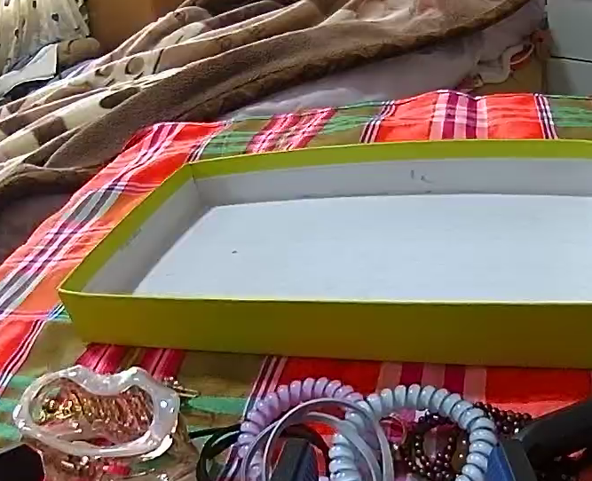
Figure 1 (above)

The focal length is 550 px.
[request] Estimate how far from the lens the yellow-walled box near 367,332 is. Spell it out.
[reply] Twenty-one centimetres
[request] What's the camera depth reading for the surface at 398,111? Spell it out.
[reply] Forty-five centimetres
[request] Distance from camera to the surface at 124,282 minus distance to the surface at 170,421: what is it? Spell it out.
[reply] Fourteen centimetres
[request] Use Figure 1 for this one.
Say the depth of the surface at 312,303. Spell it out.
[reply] Twenty-one centimetres
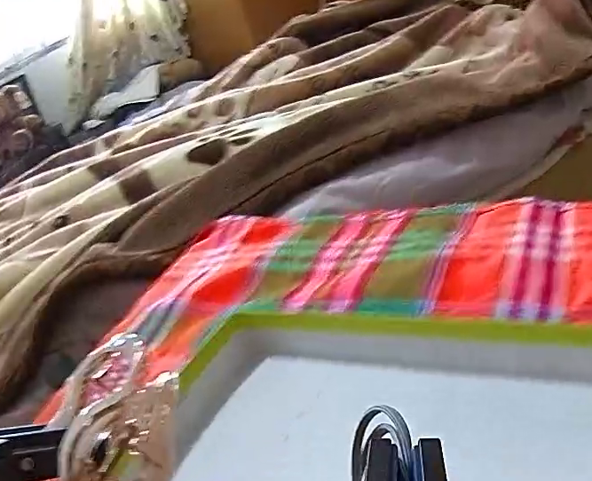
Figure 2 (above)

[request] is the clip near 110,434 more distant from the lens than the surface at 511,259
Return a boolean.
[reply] False
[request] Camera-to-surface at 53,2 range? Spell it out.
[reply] Two hundred thirty-two centimetres
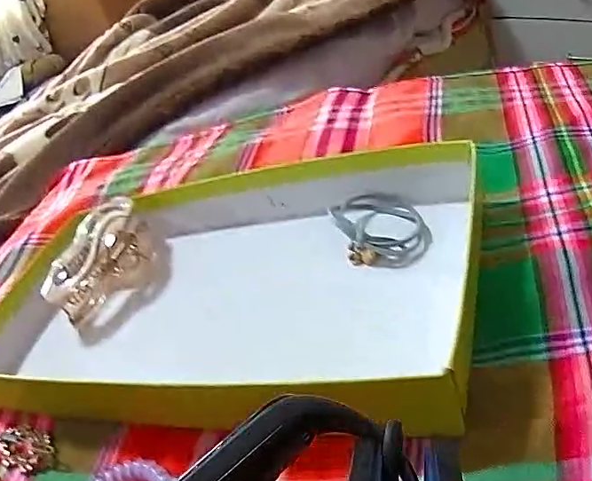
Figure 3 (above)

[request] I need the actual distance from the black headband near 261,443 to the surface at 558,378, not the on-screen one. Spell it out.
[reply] Eleven centimetres
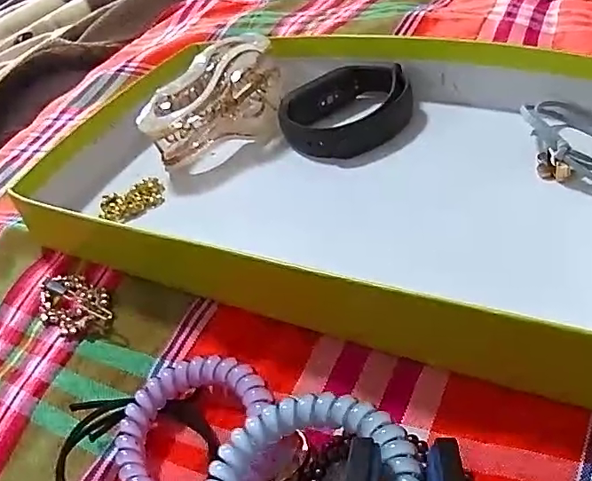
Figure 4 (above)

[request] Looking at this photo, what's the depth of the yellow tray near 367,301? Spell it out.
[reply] Fourteen centimetres
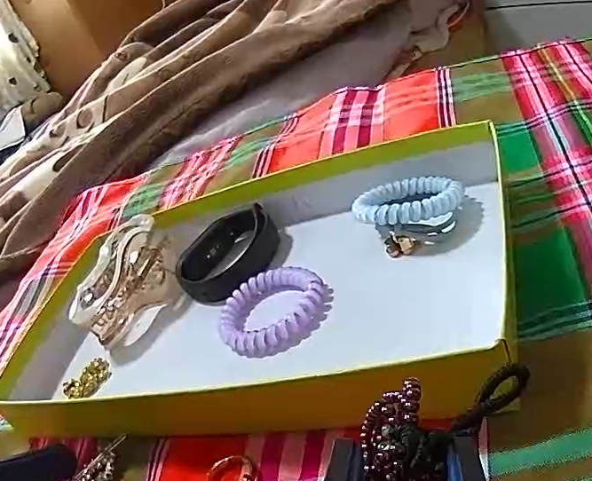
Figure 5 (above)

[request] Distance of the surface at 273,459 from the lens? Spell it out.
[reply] Nineteen centimetres
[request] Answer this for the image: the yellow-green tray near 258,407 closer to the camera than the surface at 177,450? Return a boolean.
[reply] True
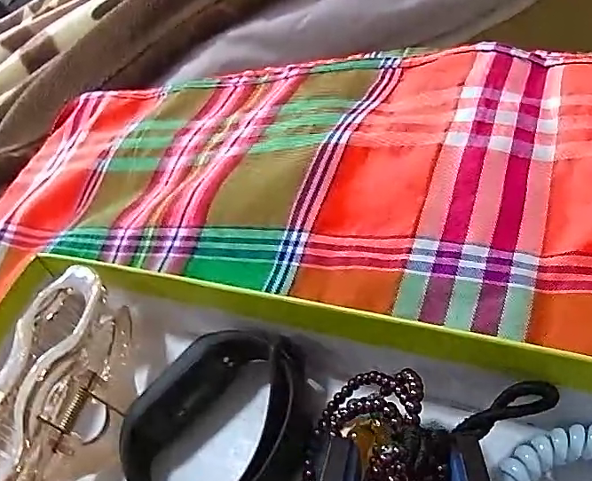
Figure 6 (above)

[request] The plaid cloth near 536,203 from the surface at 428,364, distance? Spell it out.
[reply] Eight centimetres
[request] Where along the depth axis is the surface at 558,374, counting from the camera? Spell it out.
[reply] Eleven centimetres
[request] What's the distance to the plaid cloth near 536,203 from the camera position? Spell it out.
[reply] Eighteen centimetres
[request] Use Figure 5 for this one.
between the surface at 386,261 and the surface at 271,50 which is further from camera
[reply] The surface at 271,50
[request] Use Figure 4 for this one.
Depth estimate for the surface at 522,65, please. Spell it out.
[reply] Twenty-two centimetres
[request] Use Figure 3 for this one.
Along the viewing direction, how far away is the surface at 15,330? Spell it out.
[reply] Thirty-one centimetres
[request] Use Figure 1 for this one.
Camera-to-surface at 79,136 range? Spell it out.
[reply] Sixty-five centimetres
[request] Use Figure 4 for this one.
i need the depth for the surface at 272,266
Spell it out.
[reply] Fifteen centimetres
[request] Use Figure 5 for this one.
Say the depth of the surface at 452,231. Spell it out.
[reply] Twenty-five centimetres
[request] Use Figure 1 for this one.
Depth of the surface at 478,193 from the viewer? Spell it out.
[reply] Thirty-one centimetres
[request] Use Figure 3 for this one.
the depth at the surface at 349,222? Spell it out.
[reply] Twenty-eight centimetres
